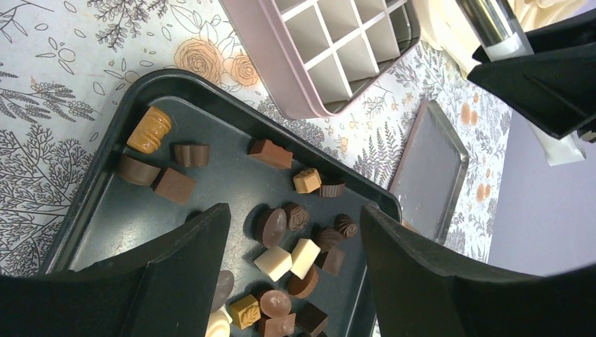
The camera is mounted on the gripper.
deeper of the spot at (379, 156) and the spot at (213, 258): spot at (379, 156)
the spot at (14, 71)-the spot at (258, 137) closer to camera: spot at (14, 71)
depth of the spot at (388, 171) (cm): 41
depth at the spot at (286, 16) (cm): 22
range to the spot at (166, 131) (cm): 21
